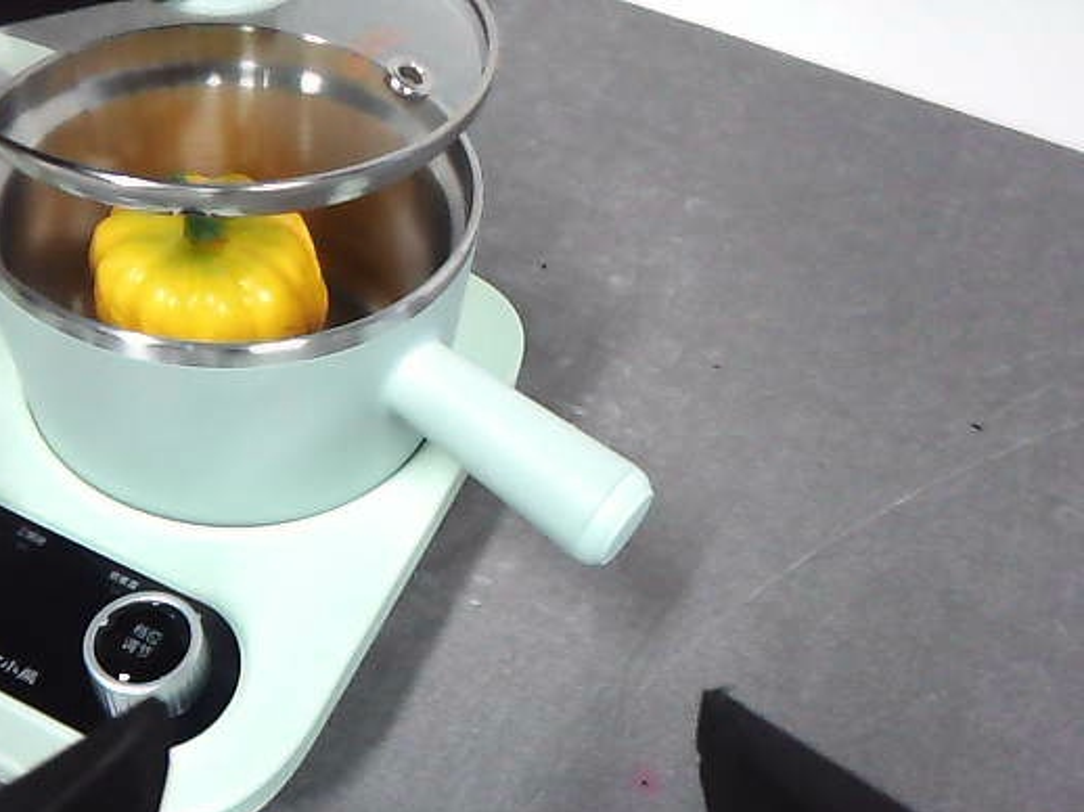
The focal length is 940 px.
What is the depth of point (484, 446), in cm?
27.6
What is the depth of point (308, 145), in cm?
34.7
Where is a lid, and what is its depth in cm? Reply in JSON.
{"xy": [323, 99], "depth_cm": 33.6}
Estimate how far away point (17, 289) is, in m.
0.258
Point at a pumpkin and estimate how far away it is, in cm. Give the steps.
Position in the image: (197, 277)
Endpoints: (92, 271), (322, 279)
Span in pixels = sqrt((322 - 92)**2 + (279 - 271)**2) = 230 px
Real span ~ 7.7 cm
Distance from the camera = focal length * real span / span in pixels = 940 * 7.7 / 230 = 31.5 cm
